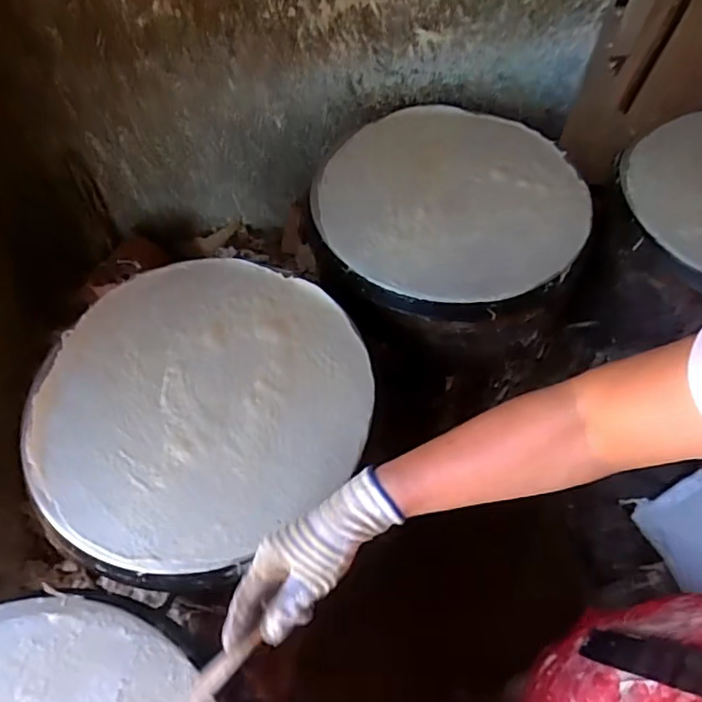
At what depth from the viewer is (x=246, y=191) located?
1.122 metres

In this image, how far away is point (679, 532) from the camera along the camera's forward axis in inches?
33.34

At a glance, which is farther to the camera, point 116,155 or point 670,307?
point 116,155

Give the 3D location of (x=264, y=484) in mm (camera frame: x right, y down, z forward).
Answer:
(-85, 132, 562)

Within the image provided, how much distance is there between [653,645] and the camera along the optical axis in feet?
1.582

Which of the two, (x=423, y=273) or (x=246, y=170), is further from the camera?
(x=246, y=170)

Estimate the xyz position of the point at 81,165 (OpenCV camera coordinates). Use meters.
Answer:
(-0.484, -0.334, 1.018)

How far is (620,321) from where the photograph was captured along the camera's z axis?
2.831ft

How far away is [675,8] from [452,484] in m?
2.425

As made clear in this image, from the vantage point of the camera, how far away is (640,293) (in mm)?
828

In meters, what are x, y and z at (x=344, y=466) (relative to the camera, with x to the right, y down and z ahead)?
(-0.006, 0.117, 0.576)

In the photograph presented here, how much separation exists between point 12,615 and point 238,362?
31.3cm

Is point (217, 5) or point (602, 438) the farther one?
point (217, 5)

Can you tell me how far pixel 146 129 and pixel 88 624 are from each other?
793 millimetres

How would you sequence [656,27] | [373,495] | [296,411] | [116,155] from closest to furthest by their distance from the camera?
[373,495] → [296,411] → [116,155] → [656,27]

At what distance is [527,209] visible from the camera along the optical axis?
0.785 meters

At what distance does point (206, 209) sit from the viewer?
1.142 m

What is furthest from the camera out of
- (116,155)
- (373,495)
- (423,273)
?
(116,155)

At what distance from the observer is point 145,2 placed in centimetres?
81.4

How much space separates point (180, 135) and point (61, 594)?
76.7 centimetres

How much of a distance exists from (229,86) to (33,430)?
2.067 feet

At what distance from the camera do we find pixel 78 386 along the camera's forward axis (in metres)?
0.620

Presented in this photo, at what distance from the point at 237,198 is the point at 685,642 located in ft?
3.257
